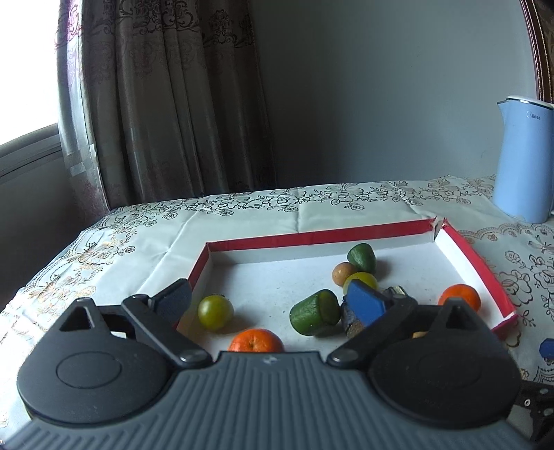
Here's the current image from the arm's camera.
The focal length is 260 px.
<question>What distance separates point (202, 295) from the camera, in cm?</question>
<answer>27.6 cm</answer>
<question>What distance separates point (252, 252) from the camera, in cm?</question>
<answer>32.3 cm</answer>
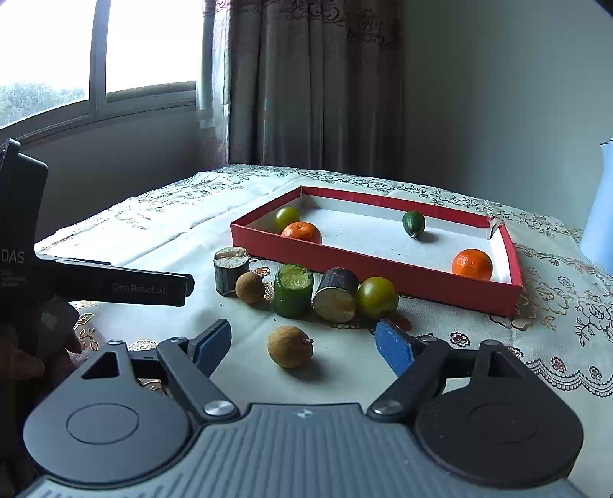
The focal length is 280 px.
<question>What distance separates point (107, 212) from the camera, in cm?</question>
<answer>47.8 cm</answer>
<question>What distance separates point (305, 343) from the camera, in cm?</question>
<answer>18.0 cm</answer>
